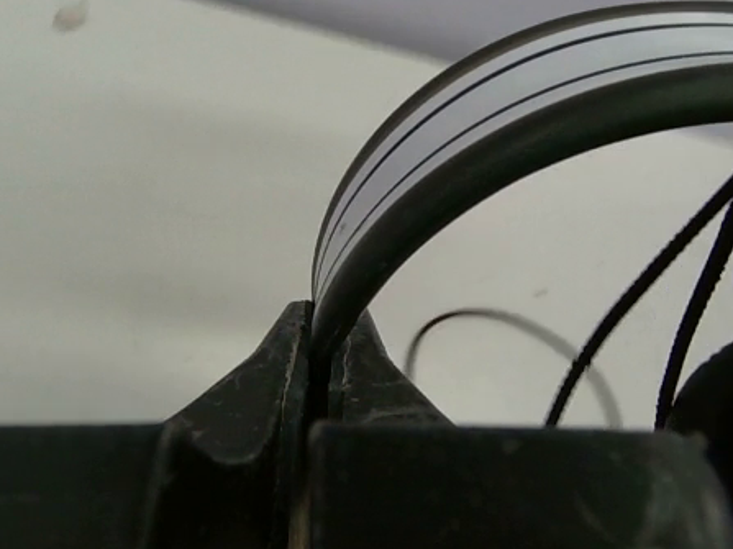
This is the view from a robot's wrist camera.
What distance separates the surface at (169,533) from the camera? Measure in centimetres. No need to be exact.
5
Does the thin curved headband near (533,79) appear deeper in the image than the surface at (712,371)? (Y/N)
N
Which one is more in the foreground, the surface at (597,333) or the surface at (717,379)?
surface at (717,379)
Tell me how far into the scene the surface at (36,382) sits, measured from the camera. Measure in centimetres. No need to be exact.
44
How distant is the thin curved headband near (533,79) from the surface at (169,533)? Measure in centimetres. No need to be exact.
8
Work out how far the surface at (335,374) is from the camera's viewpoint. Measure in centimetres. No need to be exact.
10
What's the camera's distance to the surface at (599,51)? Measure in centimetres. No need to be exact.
10
